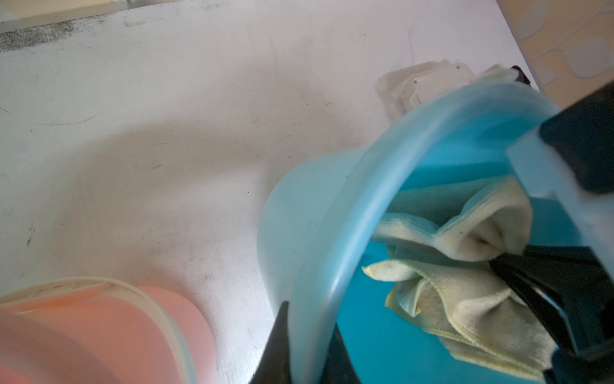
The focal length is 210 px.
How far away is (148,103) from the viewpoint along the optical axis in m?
0.298

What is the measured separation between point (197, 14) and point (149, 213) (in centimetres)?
28.7

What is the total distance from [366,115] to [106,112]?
36.7 cm

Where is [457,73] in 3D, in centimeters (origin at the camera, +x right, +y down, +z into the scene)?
(22.2, -16.1, 31.2)

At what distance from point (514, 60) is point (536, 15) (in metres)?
0.114

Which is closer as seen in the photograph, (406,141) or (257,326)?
(406,141)

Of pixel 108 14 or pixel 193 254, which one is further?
pixel 108 14

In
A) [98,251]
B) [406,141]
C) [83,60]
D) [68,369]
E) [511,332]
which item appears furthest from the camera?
[83,60]

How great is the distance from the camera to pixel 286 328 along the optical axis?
73 millimetres

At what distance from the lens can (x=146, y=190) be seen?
0.280 metres

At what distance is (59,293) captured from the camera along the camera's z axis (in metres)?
0.159

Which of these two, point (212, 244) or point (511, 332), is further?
point (212, 244)

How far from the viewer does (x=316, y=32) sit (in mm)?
345

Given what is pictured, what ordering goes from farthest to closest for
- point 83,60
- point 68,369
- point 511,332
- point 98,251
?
point 83,60 > point 98,251 > point 511,332 > point 68,369

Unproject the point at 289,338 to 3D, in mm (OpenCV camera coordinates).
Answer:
(-5, 45, 70)

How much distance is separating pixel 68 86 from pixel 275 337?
42.1cm

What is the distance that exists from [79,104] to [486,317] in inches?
19.38

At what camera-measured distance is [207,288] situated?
269mm

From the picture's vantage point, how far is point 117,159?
0.282 meters

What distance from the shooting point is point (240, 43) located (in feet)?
1.074

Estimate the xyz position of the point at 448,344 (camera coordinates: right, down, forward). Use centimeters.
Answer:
(11.1, 11.1, 16.5)

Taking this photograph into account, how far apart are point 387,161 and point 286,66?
1.047 feet

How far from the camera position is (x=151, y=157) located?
0.941ft
